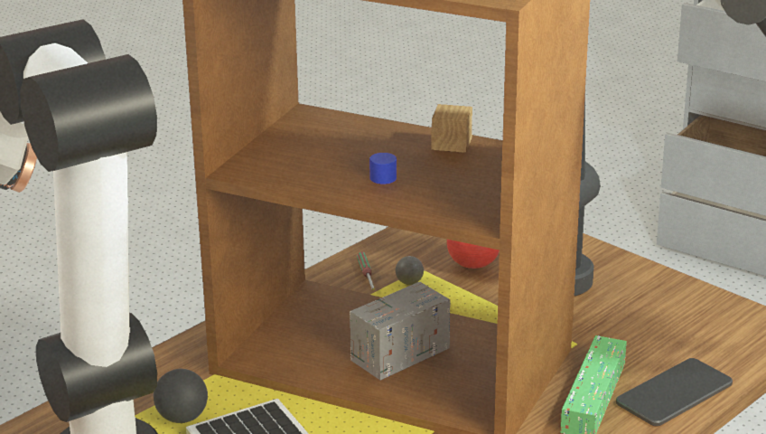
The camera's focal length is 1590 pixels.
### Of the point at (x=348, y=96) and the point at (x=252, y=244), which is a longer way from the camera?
point at (x=348, y=96)

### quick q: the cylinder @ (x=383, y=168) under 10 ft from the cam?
Yes

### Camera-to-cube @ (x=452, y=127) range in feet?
6.8

